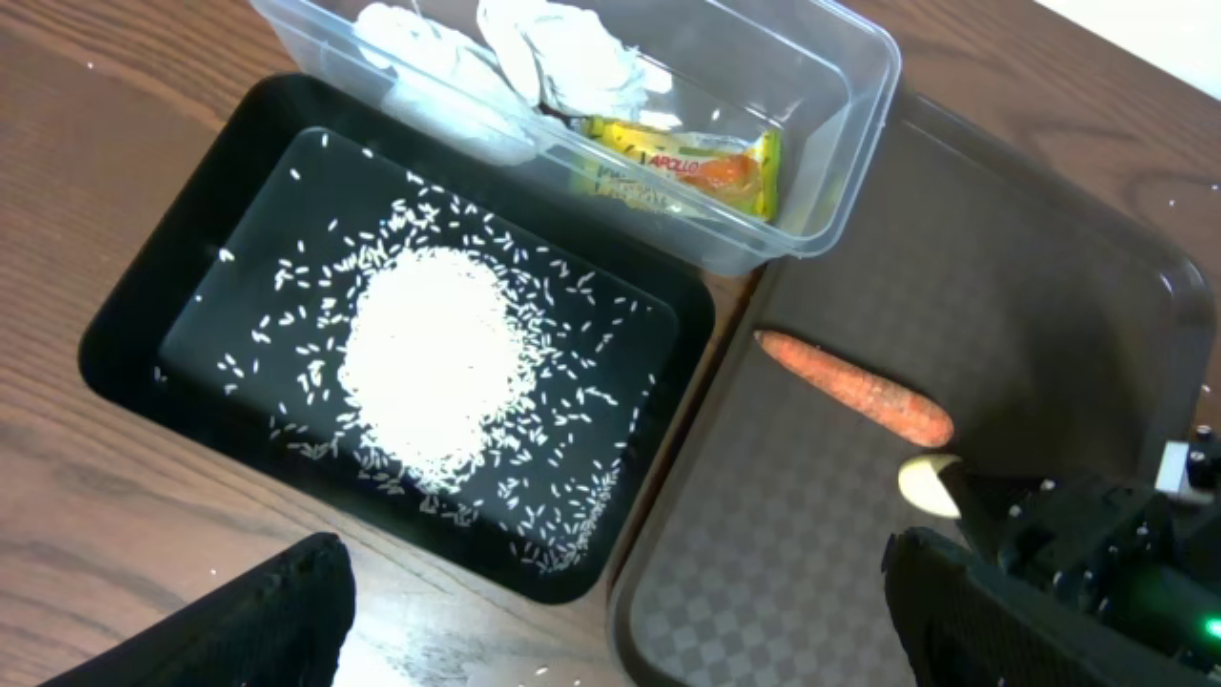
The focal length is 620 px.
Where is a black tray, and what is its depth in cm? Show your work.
Position in the image: (311, 163)
Edge pixels: (166, 216), (656, 447)
Apparent span = √((656 - 166)² + (447 - 216)²) = 542 px
True span ≈ 27.8 cm
Depth = focal length × true span / apparent span = 620 × 27.8 / 542 = 31.8 cm
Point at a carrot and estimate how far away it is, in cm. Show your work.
Position in the image: (870, 394)
Edge pixels: (756, 338), (951, 436)
Apparent span = √((951 - 756)² + (436 - 338)²) = 218 px
True span ≈ 13.6 cm
Depth = focal length × true span / apparent span = 620 × 13.6 / 218 = 38.7 cm
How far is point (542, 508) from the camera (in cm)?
34.5
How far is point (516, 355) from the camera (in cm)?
35.3
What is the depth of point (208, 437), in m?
0.320
